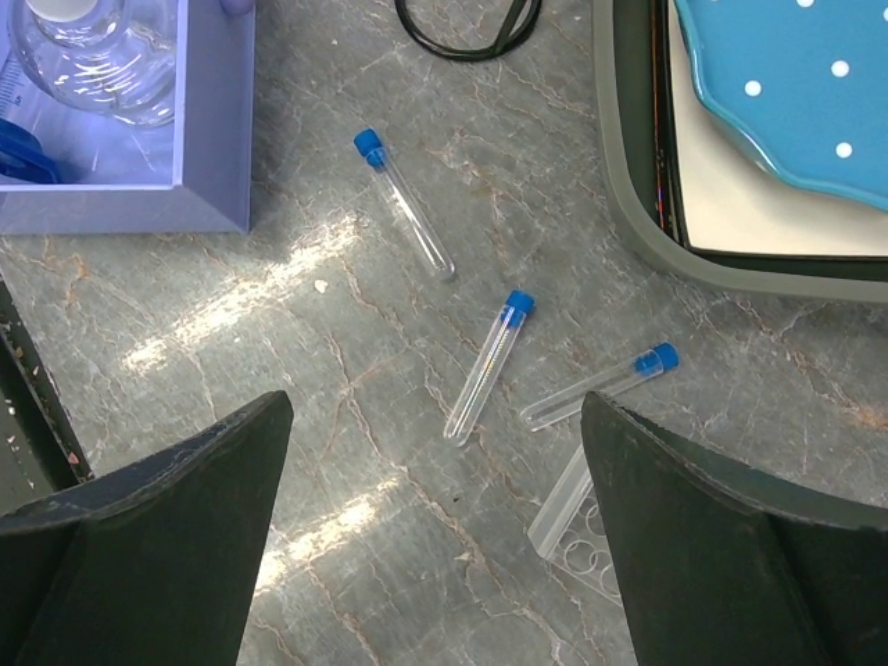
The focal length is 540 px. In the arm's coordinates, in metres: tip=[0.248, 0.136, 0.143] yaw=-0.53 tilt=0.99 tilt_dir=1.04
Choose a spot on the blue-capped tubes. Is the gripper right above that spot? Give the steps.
Blue-capped tubes: at (412, 211)
Going straight down, the gripper lands at: (436, 406)
Gap right in the picture ≈ -0.011 m
Gap up in the picture ≈ 0.102 m
Picture right, in the arm's axes = (cos(yaw), sin(yaw)) = (cos(-0.53), sin(-0.53)) = (0.863, -0.506)
Picture up, in the arm's axes = (-sin(yaw), cos(yaw)) = (0.506, 0.863)
Move = gap right × picture right + gap up × picture up = -0.011 × (0.863, -0.506) + 0.102 × (0.506, 0.863) = (0.042, 0.094) m
Goal = tip + move = (0.248, 0.136) + (0.042, 0.094) = (0.290, 0.230) m
Distance to move = √(0.042² + 0.094²) = 0.103 m
Lined up (within 0.02 m)? 0.103 ≥ 0.02, so no
